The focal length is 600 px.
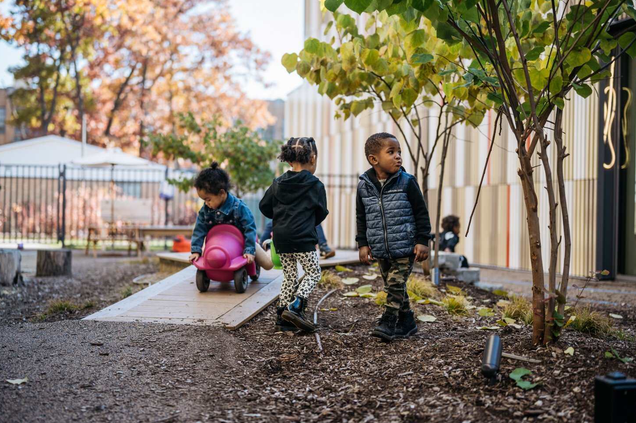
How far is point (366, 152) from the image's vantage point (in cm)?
421

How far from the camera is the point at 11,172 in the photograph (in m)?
16.8

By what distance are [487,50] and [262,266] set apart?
11.6 ft

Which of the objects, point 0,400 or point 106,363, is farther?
point 106,363

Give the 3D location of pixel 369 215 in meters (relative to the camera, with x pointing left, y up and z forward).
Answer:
(-0.36, -0.03, 4.16)

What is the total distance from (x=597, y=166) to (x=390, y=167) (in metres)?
5.72

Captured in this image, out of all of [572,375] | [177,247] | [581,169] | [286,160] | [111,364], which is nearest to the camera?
[572,375]

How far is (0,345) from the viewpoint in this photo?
3870 millimetres

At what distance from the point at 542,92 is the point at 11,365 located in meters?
3.32

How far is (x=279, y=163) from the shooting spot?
13.4m

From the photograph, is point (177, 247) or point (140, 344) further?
point (177, 247)

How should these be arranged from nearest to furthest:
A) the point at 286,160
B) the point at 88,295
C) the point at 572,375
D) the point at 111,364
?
the point at 572,375
the point at 111,364
the point at 286,160
the point at 88,295

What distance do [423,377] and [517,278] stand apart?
6239 millimetres

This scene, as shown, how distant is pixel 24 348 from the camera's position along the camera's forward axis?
3.80m

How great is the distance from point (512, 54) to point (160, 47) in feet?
72.0

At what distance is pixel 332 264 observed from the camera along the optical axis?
7294 mm

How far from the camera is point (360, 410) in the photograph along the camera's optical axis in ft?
9.59

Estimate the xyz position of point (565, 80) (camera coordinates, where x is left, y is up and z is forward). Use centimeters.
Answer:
(-134, 71, 327)

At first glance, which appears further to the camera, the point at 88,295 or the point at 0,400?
the point at 88,295

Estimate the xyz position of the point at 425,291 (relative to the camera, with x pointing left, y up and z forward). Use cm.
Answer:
(-103, -77, 579)

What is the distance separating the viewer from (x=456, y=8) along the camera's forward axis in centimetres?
297

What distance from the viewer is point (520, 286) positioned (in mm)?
7944

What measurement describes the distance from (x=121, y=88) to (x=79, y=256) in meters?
12.4
